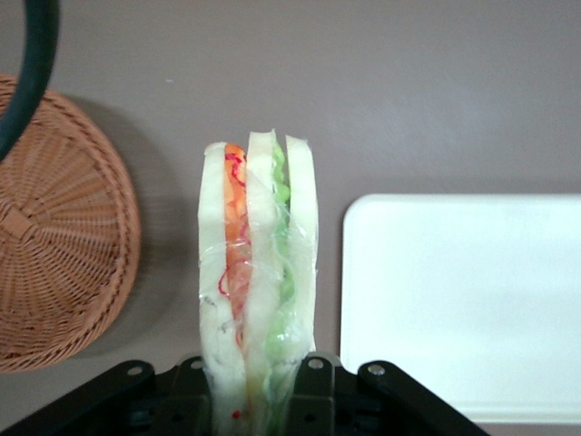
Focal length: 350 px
depth from camera for the tray seen at (463, 299)
Use m.
=> 0.399
Please verify whether the lens is less than 0.6m from the basket seen at (54, 237). (yes/no)
=> Yes
How much farther from the camera is the spot at pixel (518, 363) than the spot at pixel (287, 224) (m)?
=> 0.282
What's the distance from my viewpoint to the spot at pixel (127, 44) (m)?
=> 0.368
Determine the additional camera distance of the spot at pixel (390, 213) over the sandwich seen at (258, 272). Use m.
=> 0.269
Estimate how far from the lens the spot at pixel (418, 152) is. Use m.
=> 0.382
